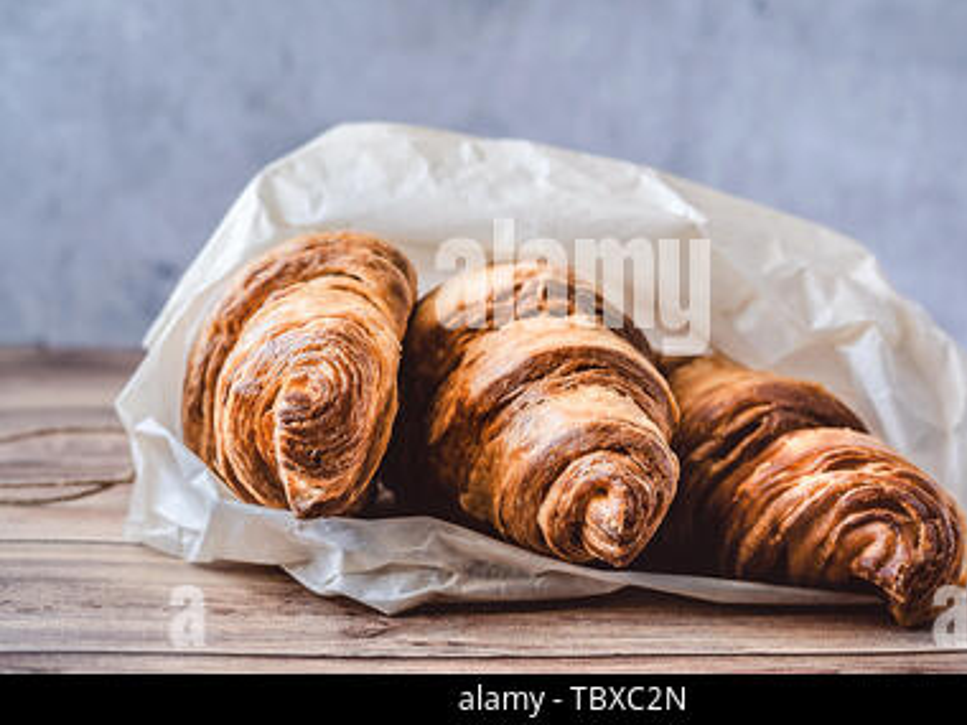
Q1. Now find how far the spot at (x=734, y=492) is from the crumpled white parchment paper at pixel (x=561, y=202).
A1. 0.147 m

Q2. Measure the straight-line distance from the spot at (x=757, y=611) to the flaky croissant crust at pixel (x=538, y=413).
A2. 0.093 m

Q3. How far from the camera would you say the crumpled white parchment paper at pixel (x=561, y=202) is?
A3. 0.706 m

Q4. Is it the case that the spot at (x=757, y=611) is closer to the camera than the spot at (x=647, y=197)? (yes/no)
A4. yes

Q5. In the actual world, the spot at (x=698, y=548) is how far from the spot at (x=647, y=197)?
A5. 0.149 m

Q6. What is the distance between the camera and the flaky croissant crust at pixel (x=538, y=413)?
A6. 0.589 m

